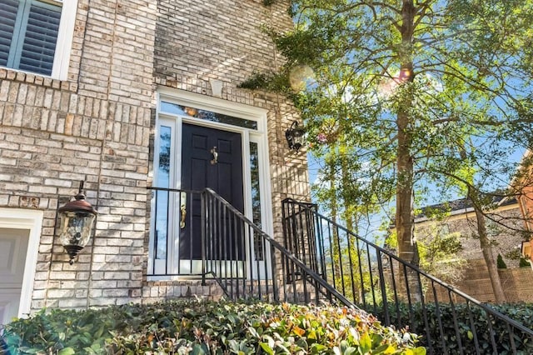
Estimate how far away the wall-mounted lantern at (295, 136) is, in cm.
464.8
